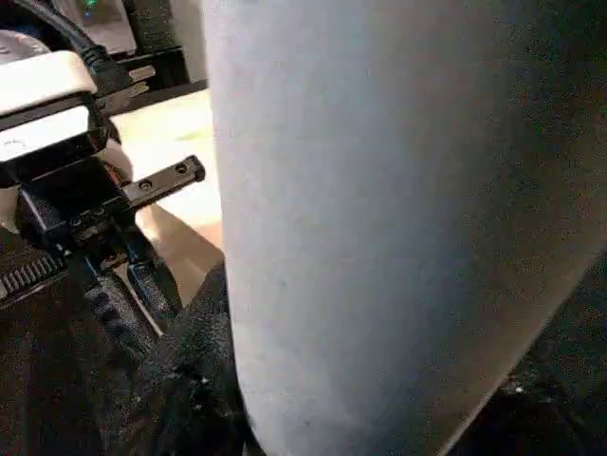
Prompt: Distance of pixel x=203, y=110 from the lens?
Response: 552 mm

